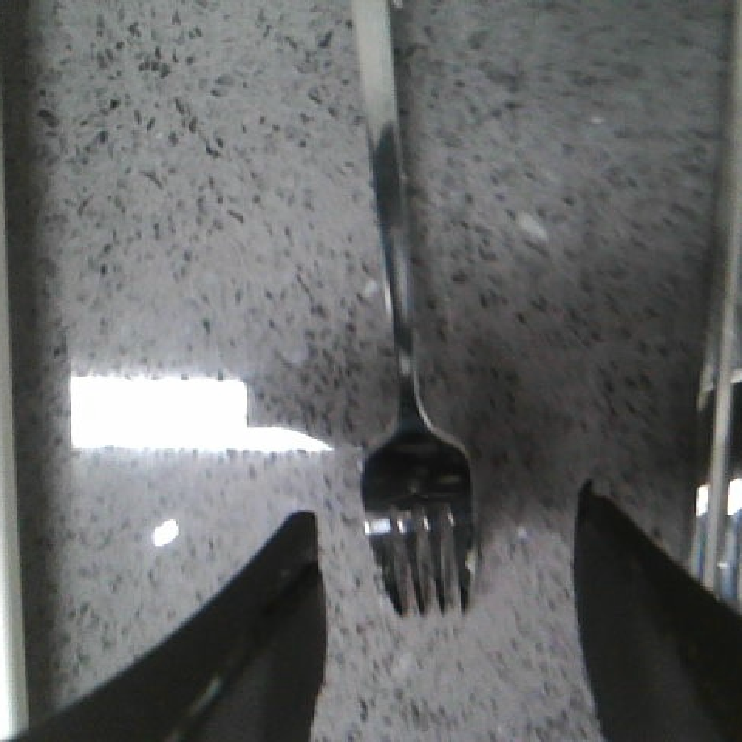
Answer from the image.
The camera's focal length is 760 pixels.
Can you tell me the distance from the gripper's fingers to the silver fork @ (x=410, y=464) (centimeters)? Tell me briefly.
About 5.3 centimeters straight-line.
